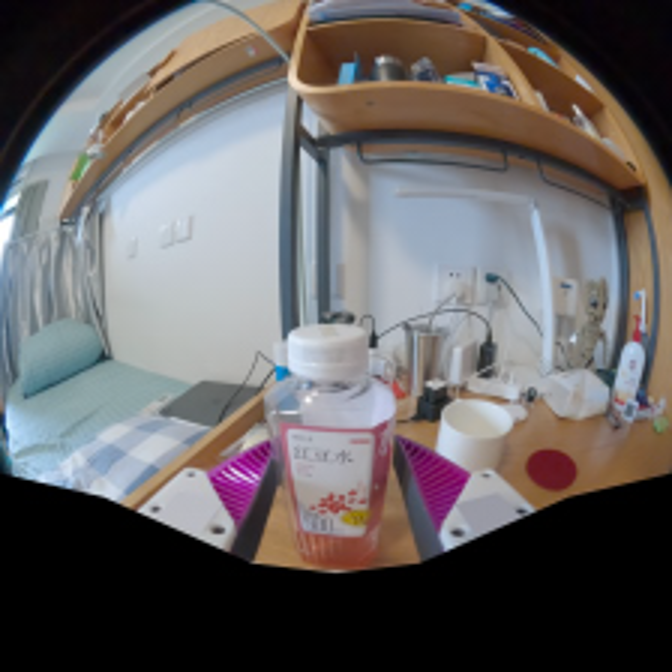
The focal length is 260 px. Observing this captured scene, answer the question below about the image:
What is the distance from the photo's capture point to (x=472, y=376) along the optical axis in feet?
1.498

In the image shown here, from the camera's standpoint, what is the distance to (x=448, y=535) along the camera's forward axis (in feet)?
0.195

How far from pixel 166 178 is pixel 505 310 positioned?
118.0cm

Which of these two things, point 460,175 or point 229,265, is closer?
point 460,175

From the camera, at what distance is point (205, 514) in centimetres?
6.7

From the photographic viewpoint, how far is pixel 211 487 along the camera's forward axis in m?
0.086

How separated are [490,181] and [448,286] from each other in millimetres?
281

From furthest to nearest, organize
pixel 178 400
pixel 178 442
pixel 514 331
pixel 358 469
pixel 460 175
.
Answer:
pixel 178 400 > pixel 514 331 > pixel 460 175 > pixel 178 442 > pixel 358 469

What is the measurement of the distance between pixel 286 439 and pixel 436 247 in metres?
0.527

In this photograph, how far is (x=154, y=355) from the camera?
0.851 meters

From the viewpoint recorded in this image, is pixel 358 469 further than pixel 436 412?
No

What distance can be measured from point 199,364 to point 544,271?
0.981 metres

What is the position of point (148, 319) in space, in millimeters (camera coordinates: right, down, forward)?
(-734, -60, 827)

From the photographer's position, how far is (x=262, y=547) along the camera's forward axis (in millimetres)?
162

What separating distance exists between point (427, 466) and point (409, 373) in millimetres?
353

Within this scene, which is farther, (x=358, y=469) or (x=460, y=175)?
(x=460, y=175)

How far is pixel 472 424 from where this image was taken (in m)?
0.252

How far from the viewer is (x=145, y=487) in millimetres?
161

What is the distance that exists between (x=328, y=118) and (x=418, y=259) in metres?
0.347

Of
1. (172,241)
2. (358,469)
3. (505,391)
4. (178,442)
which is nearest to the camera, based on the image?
(358,469)

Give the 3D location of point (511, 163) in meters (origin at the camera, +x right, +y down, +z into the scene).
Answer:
(0.396, -0.389, 0.388)

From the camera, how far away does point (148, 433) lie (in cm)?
34.0

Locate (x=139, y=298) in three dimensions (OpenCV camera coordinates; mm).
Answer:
(-799, -147, 829)
